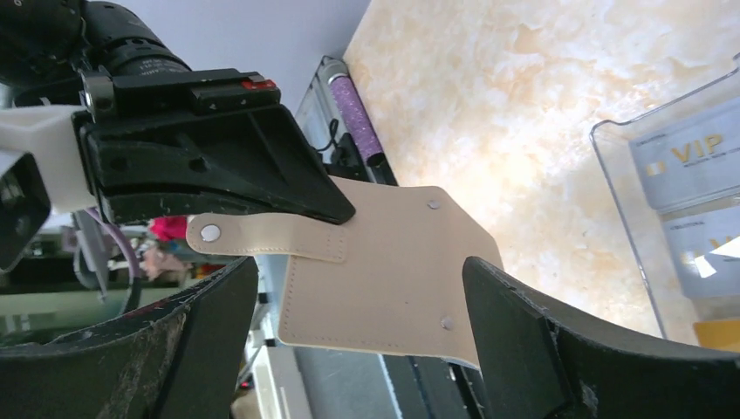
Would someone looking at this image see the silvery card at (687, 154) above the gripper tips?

Yes.

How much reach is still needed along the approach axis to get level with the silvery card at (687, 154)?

Approx. 11.3 cm.

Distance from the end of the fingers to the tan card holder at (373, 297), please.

Approx. 3.7 cm.

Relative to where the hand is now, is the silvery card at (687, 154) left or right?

Right.

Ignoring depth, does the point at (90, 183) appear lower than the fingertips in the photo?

No.

